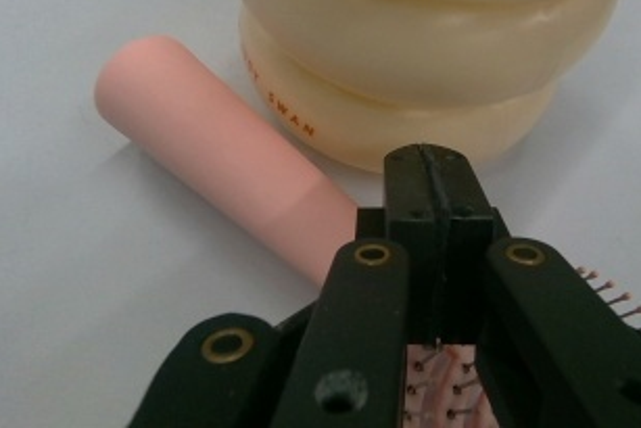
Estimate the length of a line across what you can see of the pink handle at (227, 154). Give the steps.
Physical size ≈ 2.6 cm
Edges: (198, 192), (258, 117)
Apparent size = √((258 − 198)² + (192 − 117)²) = 96 px
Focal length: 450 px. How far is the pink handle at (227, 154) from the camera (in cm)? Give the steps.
Depth = focal length × physical size / apparent size = 450 × 2.6 / 96 = 12.2 cm
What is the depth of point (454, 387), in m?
0.090
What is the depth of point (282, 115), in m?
0.129
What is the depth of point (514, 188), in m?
0.146
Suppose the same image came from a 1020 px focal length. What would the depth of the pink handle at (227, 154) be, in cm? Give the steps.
Depth = focal length × physical size / apparent size = 1020 × 2.6 / 96 = 27.6 cm
